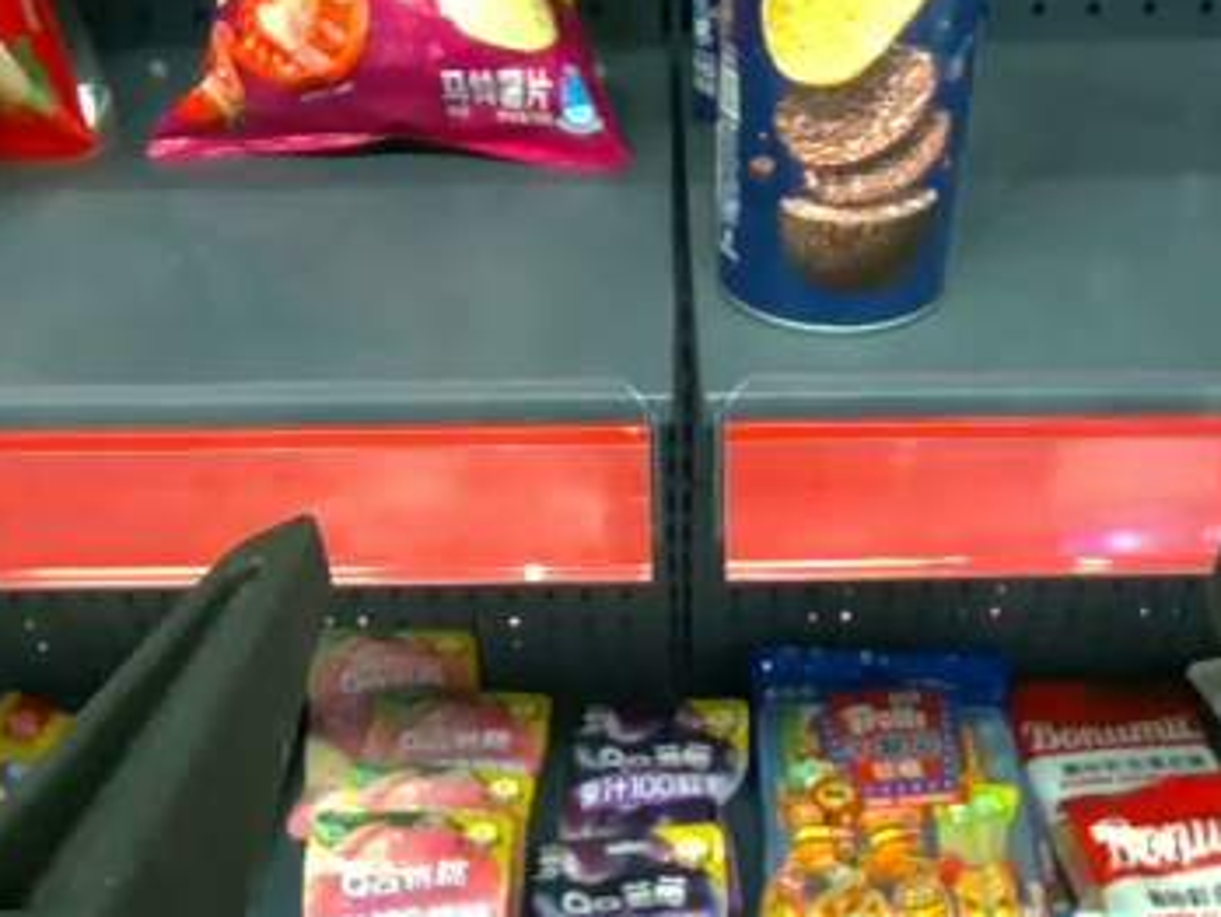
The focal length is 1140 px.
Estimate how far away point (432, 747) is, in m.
0.704
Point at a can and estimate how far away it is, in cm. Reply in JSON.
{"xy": [851, 36], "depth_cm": 25.9}
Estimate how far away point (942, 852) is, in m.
0.633
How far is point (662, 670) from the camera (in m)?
0.767
